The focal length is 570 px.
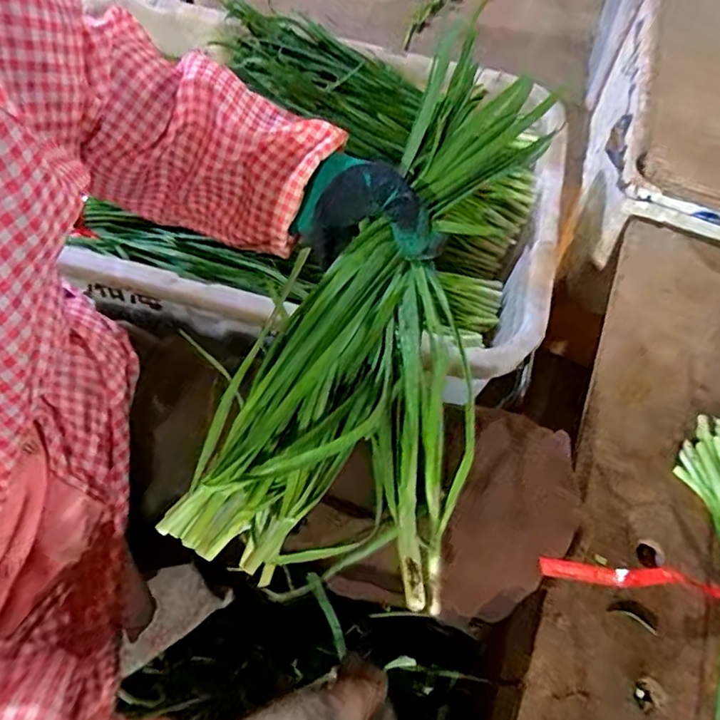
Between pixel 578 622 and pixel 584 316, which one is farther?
pixel 584 316

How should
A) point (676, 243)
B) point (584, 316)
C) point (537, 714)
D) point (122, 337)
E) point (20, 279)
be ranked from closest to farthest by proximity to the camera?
point (20, 279) → point (537, 714) → point (122, 337) → point (676, 243) → point (584, 316)

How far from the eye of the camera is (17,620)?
349 millimetres

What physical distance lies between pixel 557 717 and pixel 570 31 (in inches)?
66.34

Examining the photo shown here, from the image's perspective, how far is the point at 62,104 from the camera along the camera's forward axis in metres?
0.30

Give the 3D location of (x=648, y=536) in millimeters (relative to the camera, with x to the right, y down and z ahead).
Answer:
(225, 138, 448)

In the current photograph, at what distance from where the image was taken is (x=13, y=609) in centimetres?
35.0

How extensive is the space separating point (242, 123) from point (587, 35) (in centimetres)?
147.1

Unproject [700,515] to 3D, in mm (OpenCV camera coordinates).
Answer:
(272, 124, 458)

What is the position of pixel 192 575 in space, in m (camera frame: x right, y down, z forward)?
(-0.145, 0.187, 0.497)

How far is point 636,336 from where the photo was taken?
55.2cm

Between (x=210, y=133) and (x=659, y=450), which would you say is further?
(x=659, y=450)

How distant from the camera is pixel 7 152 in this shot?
8.67 inches

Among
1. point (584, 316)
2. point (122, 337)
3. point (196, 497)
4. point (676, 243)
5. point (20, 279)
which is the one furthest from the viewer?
point (584, 316)

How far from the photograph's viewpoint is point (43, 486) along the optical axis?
1.136 ft

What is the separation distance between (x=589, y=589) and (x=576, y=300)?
527mm

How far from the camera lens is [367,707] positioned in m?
0.32

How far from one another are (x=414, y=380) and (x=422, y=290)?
0.218 feet

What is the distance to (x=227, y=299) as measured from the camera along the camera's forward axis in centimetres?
54.9

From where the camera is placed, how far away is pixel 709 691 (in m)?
0.39

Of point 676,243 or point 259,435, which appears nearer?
point 259,435

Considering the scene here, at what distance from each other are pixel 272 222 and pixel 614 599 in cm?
36.9

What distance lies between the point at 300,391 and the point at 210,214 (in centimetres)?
18.1
